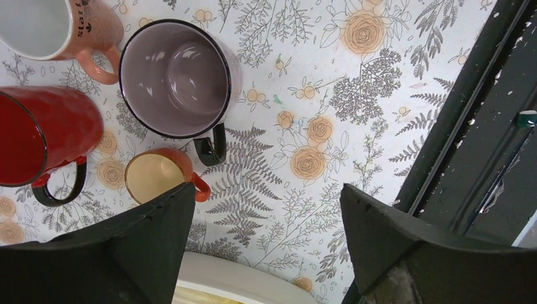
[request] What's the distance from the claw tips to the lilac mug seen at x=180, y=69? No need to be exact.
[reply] Approx. 20 cm.
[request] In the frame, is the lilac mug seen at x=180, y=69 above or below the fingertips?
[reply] Above.
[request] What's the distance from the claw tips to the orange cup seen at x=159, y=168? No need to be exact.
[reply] Approx. 16 cm.
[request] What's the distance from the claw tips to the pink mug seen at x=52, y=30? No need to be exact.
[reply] Approx. 23 cm.
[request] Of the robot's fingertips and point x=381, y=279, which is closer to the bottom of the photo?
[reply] Point x=381, y=279.
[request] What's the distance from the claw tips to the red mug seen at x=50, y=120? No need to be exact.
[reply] Approx. 22 cm.
